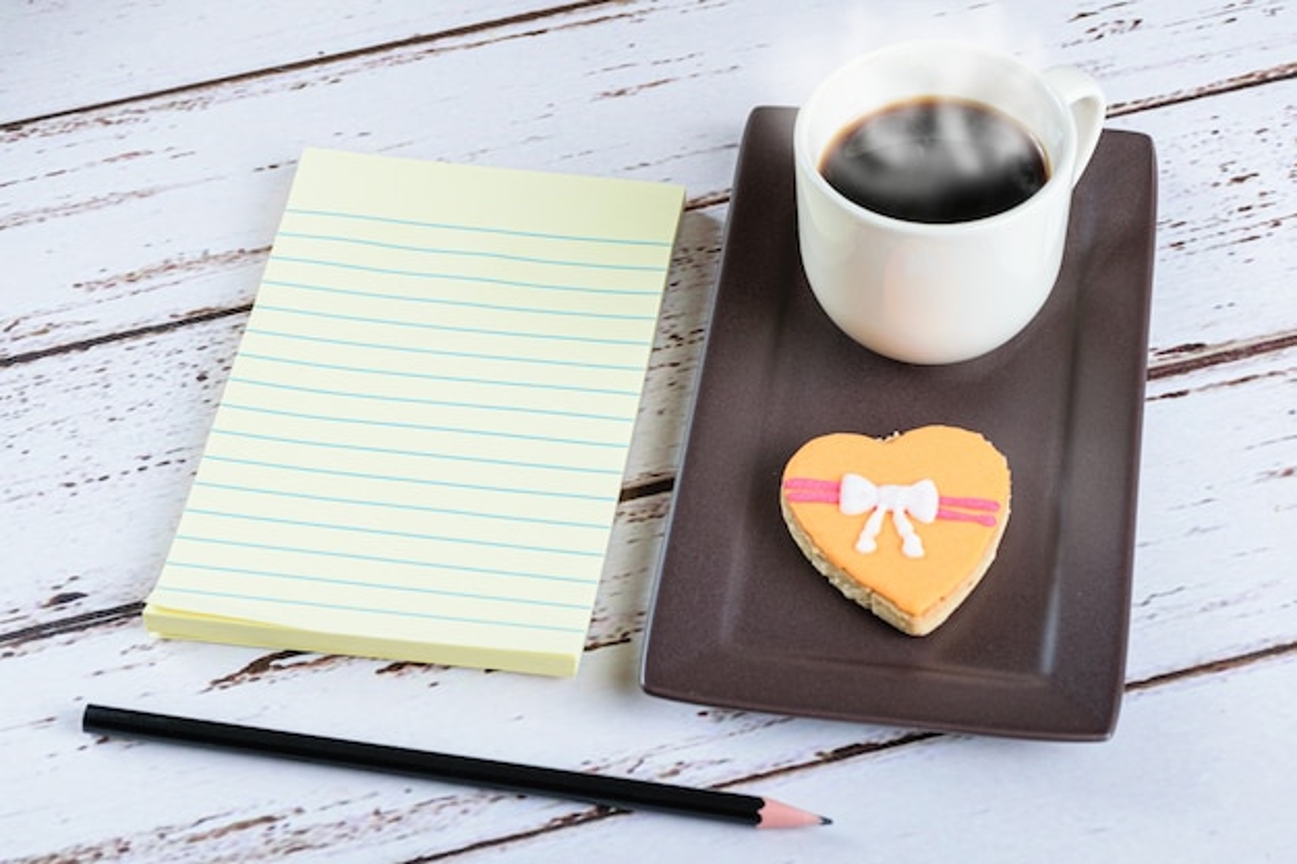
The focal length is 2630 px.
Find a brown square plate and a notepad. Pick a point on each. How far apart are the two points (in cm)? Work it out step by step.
Brown square plate: pixel (997, 394), depth ≈ 65.9 cm
Notepad: pixel (427, 415), depth ≈ 67.2 cm
Difference across the image ≈ 14.4 cm
Depth difference = 67.2 - 65.9 = 1.3 cm
Total distance = sqrt(difference across the image^2 + depth difference^2) = sqrt(14.4^2 + 1.3^2) = 14.5 cm
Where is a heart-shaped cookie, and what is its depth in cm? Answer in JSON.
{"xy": [900, 519], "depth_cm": 62.4}
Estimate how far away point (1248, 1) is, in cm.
75.2
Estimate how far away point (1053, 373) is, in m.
0.662
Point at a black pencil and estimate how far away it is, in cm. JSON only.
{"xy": [454, 767], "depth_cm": 61.4}
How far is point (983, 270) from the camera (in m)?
0.631
